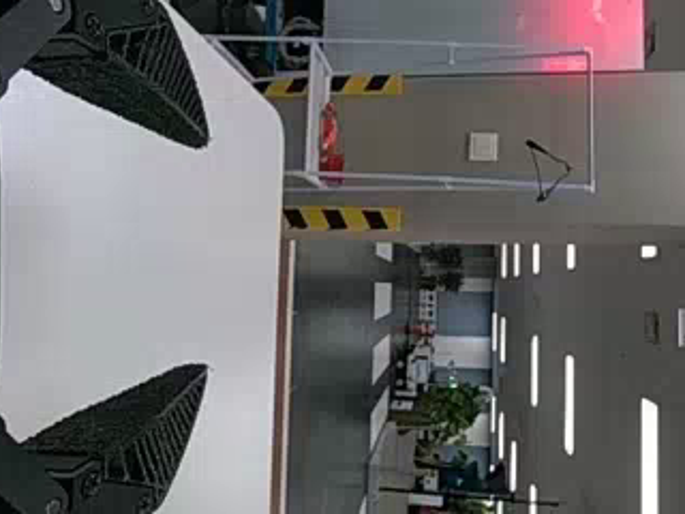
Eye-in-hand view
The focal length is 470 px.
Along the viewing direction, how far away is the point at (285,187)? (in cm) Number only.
216.1
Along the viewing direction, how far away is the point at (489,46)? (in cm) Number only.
178.8
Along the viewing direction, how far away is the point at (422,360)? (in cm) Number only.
946.9
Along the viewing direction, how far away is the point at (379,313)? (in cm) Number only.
718.8
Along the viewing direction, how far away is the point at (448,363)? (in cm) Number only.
1173.4
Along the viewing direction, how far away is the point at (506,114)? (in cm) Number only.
199.3
